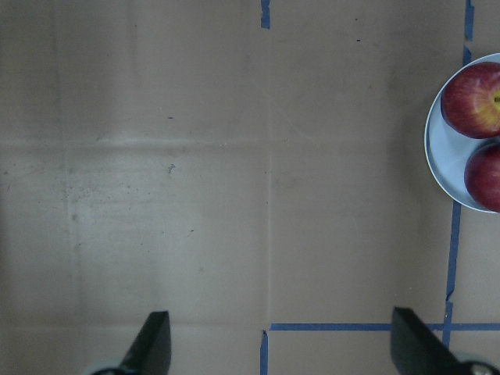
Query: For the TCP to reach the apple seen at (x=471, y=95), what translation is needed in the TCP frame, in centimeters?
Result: right 20.4, up 12.9 and forward 21.4
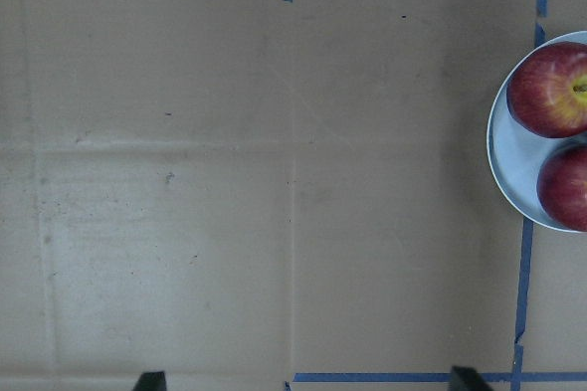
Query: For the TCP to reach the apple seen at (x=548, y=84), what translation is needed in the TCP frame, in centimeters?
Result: right 20.6, up 14.0 and forward 22.1
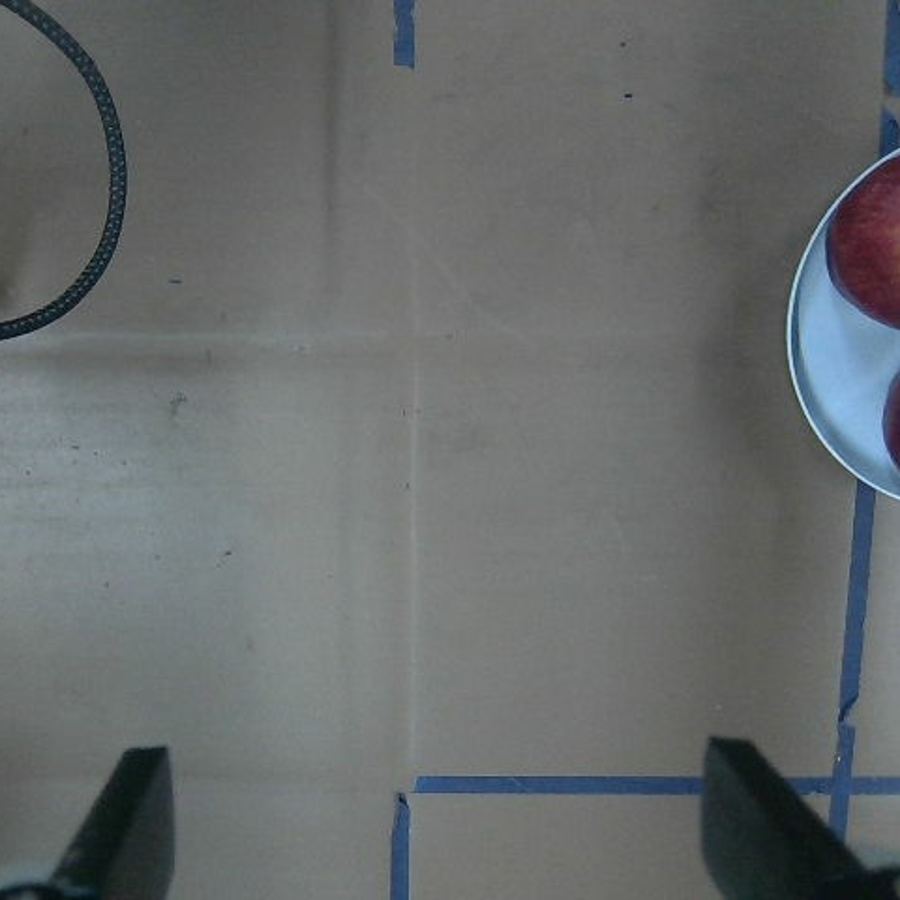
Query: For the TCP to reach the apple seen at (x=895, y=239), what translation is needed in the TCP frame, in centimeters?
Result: right 20.4, up 12.5 and forward 21.4
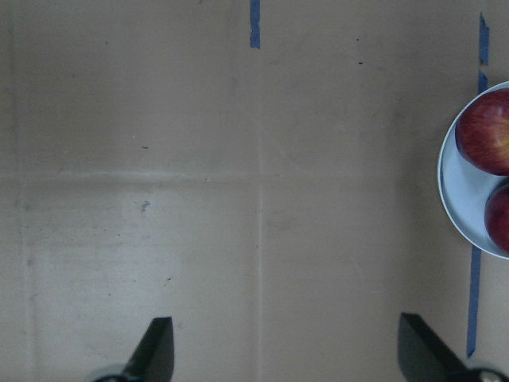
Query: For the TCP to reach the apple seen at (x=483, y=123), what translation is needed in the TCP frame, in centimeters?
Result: right 18.3, up 10.0 and forward 17.0
